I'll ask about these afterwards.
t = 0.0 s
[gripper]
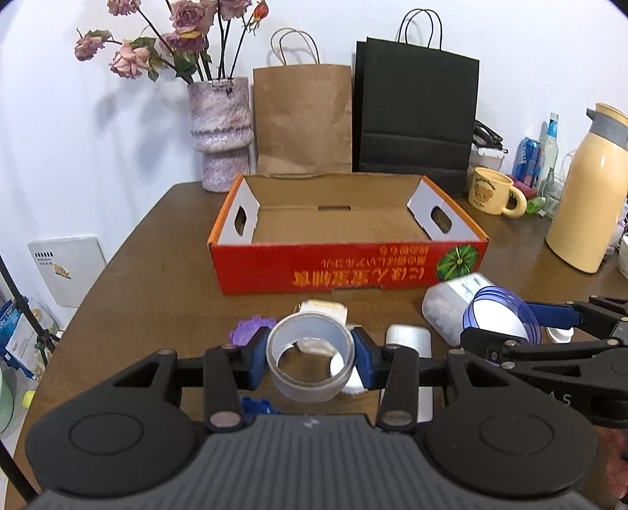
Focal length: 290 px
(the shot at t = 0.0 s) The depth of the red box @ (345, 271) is 32.2 centimetres.
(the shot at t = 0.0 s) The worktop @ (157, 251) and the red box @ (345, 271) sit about 29.3 centimetres from each other.
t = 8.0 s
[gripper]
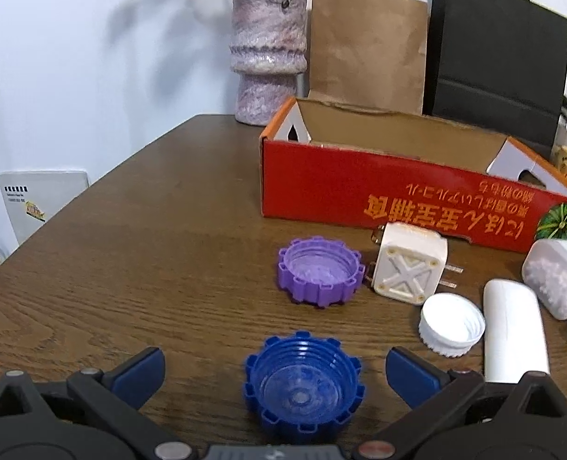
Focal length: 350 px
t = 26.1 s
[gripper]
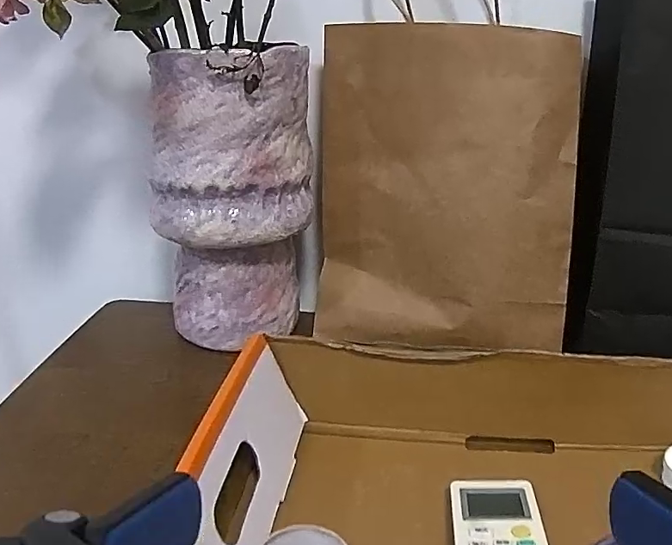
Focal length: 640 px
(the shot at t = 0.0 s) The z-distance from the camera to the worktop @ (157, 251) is 41.1 centimetres.
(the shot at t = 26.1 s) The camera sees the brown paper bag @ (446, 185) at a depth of 49.0 centimetres.
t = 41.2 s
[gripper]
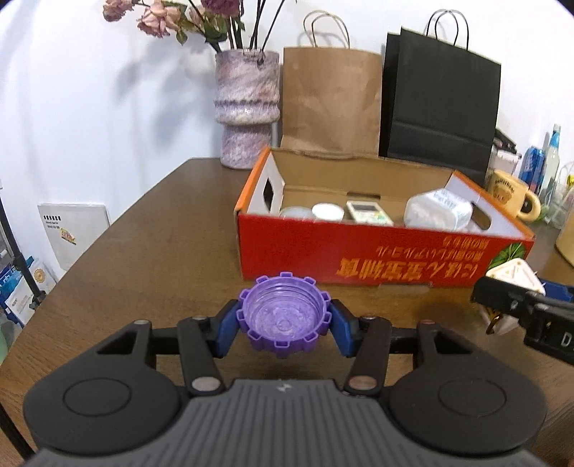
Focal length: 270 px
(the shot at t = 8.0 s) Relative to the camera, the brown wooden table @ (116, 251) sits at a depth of 25.1 centimetres.
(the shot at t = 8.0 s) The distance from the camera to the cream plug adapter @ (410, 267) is 20.3 centimetres.
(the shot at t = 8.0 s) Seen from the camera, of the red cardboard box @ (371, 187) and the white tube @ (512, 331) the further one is the red cardboard box.
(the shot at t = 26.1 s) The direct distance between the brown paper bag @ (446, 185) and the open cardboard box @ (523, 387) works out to 17.8 centimetres.
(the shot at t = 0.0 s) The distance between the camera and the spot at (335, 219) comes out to 49.2 centimetres.
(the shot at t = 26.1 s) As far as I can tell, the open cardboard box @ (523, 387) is 38.4 centimetres from the camera.
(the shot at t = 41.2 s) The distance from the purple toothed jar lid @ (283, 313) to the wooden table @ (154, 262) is 18.7 centimetres.
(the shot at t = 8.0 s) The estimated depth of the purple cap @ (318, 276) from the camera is 21.0 centimetres.
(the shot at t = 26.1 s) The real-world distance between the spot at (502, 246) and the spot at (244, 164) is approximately 20.6 centimetres.
